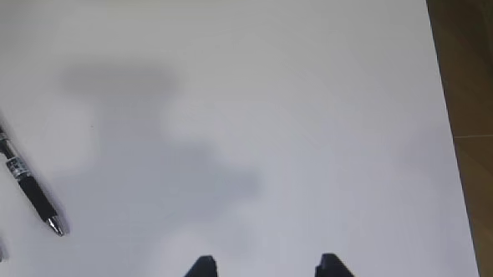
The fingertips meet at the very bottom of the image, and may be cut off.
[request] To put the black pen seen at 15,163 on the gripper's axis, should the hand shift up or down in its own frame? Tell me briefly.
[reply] The gripper should go down.
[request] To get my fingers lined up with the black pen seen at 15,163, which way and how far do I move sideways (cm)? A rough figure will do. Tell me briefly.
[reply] Best guess: 19cm left.
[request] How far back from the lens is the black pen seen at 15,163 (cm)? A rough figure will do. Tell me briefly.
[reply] 33cm or so.
